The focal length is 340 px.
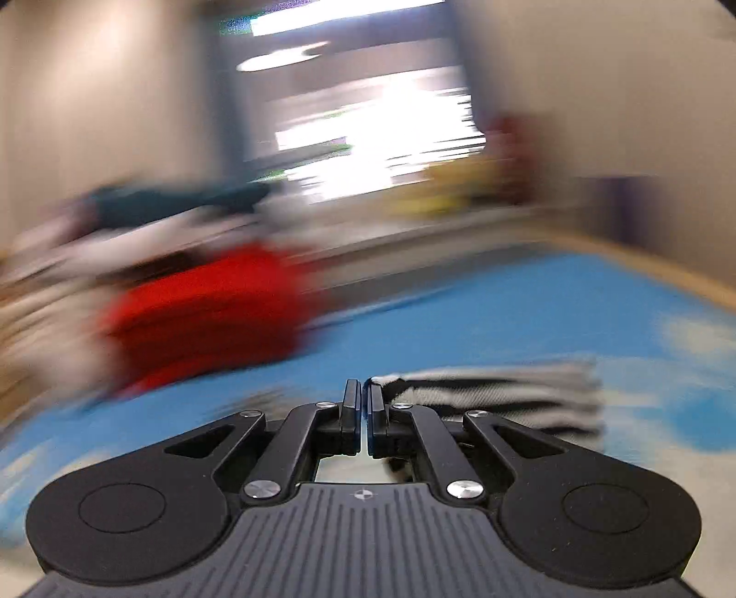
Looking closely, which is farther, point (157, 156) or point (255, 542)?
point (157, 156)

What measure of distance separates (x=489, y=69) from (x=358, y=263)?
4.024ft

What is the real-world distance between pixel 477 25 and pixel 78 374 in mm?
2152

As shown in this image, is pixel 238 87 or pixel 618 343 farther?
pixel 238 87

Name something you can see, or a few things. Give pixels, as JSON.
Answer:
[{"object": "striped sleeve", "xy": [497, 391]}]

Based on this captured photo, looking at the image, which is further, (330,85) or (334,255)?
(330,85)

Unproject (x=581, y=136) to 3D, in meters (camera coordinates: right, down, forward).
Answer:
(0.842, -0.669, 1.015)

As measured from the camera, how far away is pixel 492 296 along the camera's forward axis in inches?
31.34

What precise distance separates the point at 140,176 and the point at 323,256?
0.873 m

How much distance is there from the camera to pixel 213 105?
148.9 centimetres

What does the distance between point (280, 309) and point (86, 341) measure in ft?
2.041

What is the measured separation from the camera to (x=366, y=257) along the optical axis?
121.1cm

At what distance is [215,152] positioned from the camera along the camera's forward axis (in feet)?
5.211

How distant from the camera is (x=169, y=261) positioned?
78.0 cm

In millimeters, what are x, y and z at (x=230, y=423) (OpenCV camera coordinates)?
(-35, 30, 82)

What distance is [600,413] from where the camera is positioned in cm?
35.0

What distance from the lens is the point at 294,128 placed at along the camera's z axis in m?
1.846

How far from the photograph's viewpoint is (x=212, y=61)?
1374mm
